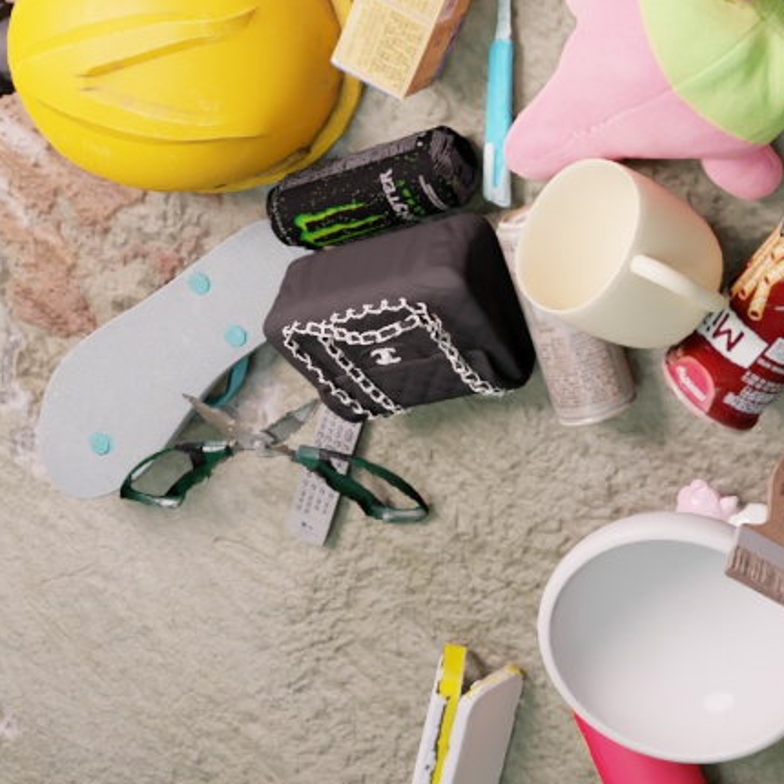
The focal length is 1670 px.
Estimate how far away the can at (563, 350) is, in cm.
104.8
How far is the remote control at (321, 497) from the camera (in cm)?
117.5
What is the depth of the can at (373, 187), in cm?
106.3
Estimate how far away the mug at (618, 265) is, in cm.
97.2
